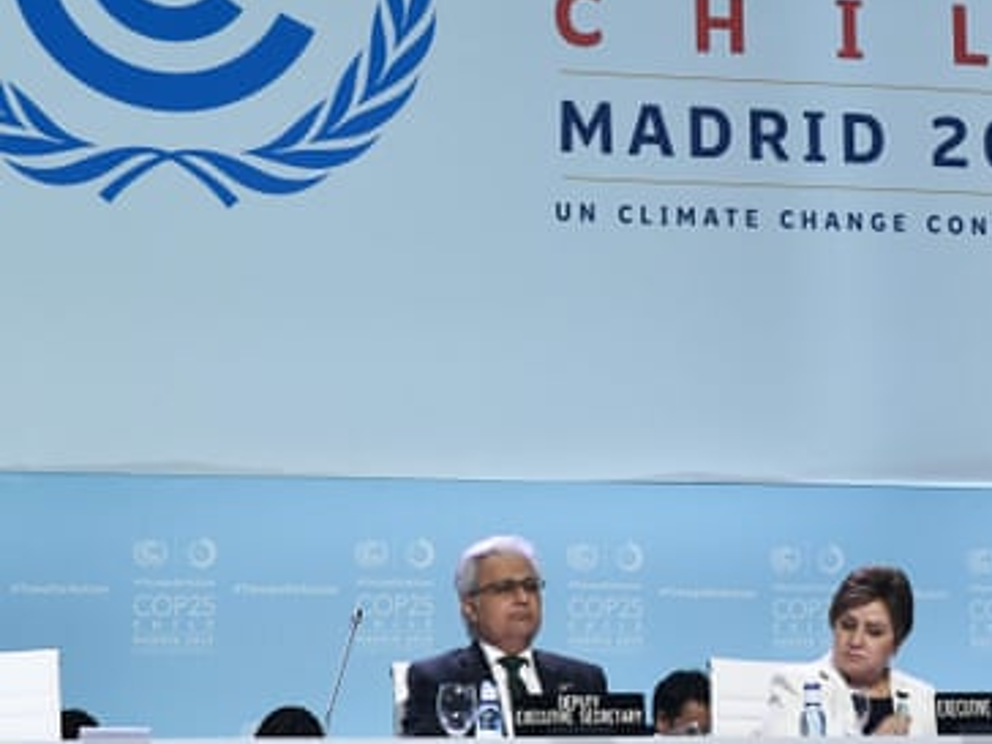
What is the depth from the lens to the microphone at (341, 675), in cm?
658.0
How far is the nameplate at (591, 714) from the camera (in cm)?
539.1
